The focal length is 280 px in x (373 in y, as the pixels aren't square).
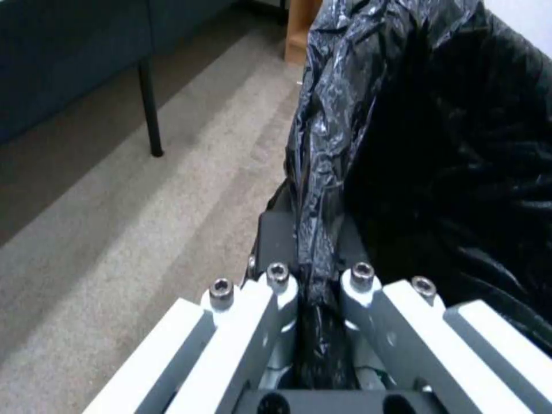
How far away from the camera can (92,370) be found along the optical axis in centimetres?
39.4

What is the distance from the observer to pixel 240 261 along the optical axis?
1.732 feet

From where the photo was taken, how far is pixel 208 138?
754 millimetres

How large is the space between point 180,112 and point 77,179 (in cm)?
30.3

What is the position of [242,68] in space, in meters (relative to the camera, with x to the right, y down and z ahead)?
(-0.119, -0.381, 1.035)

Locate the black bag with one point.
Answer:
(426, 143)

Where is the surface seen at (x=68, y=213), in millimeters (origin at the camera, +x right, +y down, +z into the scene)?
(-411, 9, 557)

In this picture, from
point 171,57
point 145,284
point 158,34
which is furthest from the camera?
point 171,57

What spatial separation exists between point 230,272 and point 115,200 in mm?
286

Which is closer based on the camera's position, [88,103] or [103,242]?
[103,242]

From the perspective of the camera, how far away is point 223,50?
1111 millimetres

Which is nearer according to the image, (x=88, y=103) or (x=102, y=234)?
(x=102, y=234)

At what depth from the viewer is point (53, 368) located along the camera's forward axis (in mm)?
390

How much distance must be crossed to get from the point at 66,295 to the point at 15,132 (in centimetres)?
20.5

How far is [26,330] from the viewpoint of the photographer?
1.367 feet

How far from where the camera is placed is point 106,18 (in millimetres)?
441

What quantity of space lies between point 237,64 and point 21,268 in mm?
801

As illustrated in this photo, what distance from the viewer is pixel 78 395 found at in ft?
1.23
